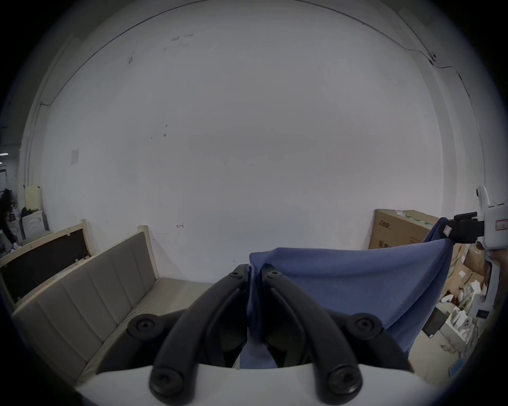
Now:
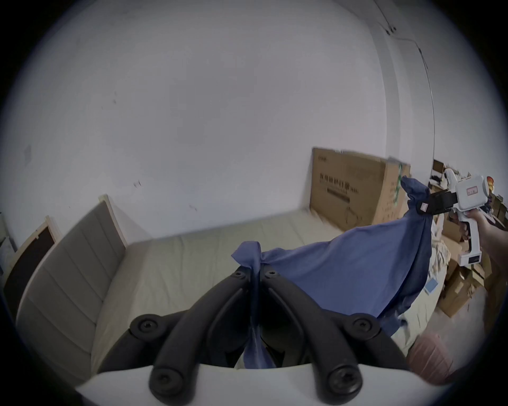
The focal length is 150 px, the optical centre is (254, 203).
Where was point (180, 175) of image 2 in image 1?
[227, 227]
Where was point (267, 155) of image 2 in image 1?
[326, 217]
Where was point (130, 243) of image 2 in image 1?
[163, 276]
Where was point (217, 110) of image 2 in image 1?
[276, 161]
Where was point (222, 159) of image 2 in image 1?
[277, 218]
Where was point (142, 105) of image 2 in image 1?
[194, 143]
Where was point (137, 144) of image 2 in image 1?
[185, 184]
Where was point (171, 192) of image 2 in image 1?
[215, 242]
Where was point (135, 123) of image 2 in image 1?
[184, 161]
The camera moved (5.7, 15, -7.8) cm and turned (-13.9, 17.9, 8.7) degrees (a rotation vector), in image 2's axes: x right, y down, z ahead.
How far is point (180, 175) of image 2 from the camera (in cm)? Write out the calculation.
Same point in image 1: (227, 227)
Lens distortion: too large to triangulate
Estimated depth ≈ 81.7 cm
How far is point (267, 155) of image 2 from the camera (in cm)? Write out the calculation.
Same point in image 1: (326, 217)
Lens distortion: too large to triangulate
Estimated depth ≈ 95.6 cm
